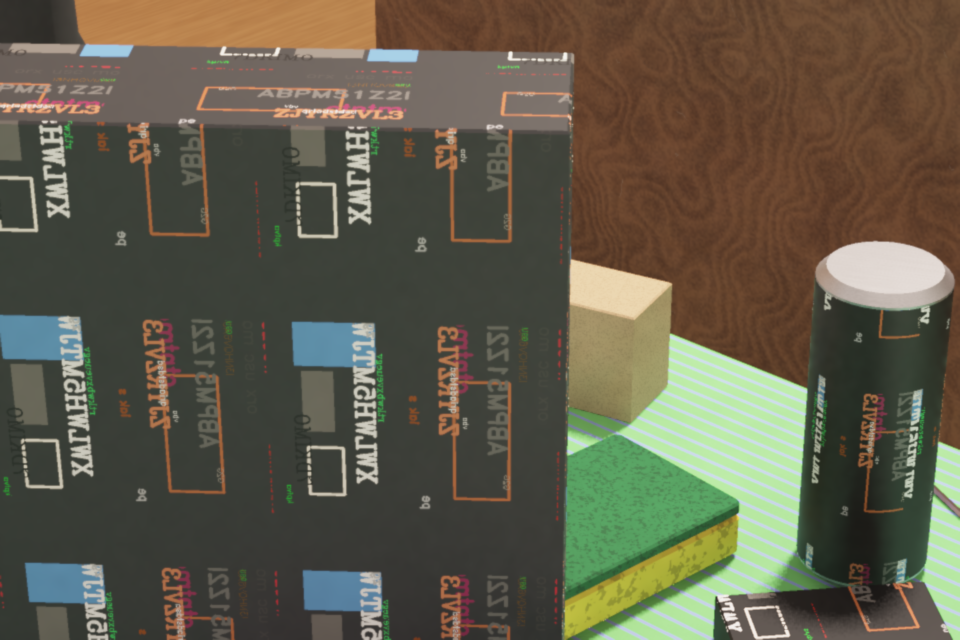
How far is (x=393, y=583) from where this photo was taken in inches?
28.66

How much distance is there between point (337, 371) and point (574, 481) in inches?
12.09

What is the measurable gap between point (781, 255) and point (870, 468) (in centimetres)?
42.9

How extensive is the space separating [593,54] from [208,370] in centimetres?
73.3

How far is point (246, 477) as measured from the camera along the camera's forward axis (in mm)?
713

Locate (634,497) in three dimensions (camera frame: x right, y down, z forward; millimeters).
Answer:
(63, 72, 976)

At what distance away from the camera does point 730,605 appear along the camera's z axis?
91.8 centimetres

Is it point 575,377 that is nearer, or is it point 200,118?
point 200,118

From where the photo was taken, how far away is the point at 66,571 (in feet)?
2.403

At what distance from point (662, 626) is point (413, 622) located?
0.746ft

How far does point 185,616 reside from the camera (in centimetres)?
73.8

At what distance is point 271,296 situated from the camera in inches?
26.95

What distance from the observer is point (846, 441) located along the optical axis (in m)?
0.929

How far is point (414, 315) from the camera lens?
26.96 inches

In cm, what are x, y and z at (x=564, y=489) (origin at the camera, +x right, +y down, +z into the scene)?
(2.5, 5.0, 71.2)

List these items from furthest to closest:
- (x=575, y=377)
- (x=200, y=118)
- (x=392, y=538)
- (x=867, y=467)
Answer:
(x=575, y=377) > (x=867, y=467) > (x=392, y=538) > (x=200, y=118)
